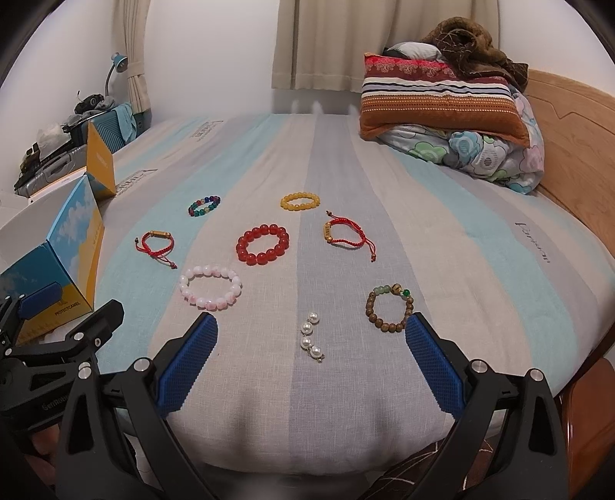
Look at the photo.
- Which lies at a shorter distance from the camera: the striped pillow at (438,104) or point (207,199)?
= point (207,199)
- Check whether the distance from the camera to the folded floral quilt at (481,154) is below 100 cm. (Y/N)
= Y.
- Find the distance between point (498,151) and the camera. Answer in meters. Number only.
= 0.564
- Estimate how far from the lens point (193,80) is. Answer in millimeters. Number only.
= 956
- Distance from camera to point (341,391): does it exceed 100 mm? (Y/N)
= Y.
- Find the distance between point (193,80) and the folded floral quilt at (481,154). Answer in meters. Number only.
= 1.456
